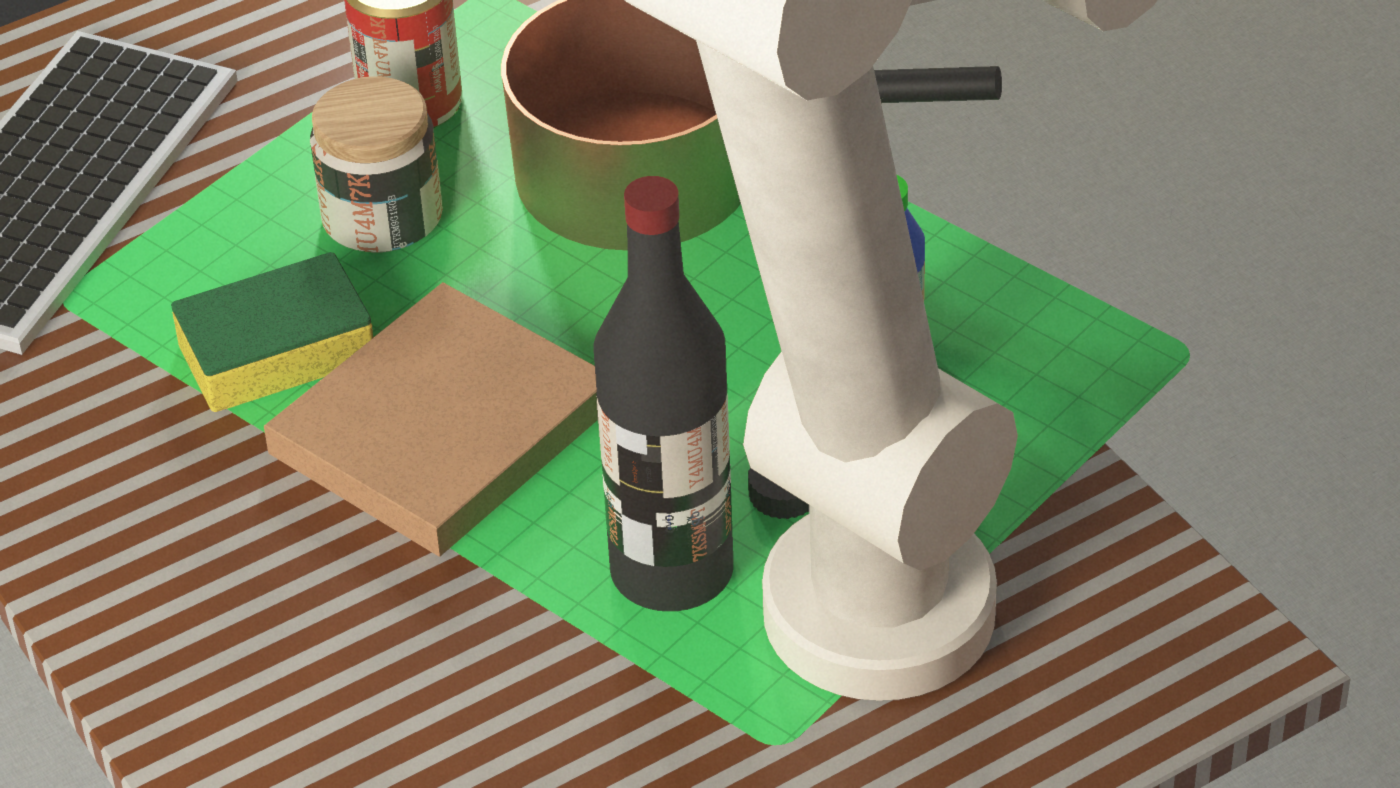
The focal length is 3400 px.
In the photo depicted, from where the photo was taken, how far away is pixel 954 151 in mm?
3695

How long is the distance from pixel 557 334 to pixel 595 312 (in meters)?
0.032

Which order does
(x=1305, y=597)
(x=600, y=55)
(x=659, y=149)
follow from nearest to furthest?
(x=659, y=149), (x=600, y=55), (x=1305, y=597)

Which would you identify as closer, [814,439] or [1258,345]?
[814,439]

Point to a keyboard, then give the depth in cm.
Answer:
(87,164), 234.8 cm

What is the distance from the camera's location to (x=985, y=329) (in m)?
2.221

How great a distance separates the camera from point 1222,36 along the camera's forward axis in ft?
12.540

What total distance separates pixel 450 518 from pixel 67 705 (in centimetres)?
25.5

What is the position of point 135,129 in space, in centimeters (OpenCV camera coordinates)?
(-39.3, -18.4, 236.9)

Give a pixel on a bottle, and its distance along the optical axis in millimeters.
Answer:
[663,419], 1939 millimeters

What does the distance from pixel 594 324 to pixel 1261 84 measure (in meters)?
1.698

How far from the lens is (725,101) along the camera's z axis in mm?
1661

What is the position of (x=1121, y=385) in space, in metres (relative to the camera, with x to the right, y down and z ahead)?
(0.270, -0.005, 2.180)

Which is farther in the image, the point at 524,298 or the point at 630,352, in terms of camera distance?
the point at 524,298

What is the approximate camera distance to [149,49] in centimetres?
243.7

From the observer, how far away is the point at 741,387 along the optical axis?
7.185ft

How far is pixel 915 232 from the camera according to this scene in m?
2.124

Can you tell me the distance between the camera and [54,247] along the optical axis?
2.283 metres

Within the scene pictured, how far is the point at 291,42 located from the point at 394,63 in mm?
156
